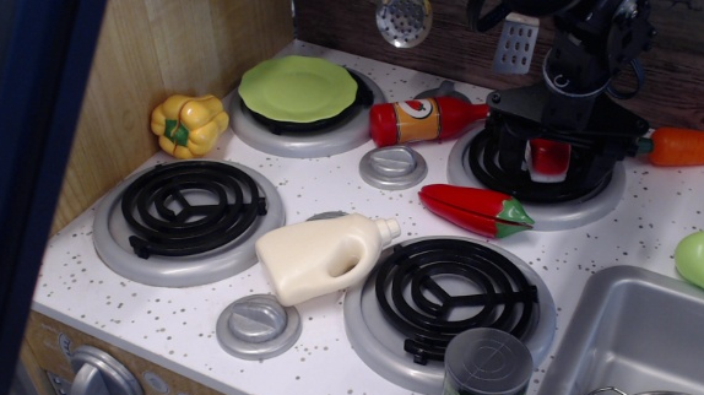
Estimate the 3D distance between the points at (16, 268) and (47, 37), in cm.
5.0
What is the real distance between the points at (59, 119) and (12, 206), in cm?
2.0
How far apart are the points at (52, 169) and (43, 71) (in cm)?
2.1
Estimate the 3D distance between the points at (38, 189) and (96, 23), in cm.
3.6
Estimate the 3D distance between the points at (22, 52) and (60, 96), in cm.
1.2
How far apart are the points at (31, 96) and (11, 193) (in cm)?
2.0
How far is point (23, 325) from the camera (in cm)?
17.1
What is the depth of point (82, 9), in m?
0.15
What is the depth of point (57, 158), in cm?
15.8
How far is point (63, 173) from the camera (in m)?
0.16
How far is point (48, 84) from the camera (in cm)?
14.8
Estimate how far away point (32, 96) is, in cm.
14.7
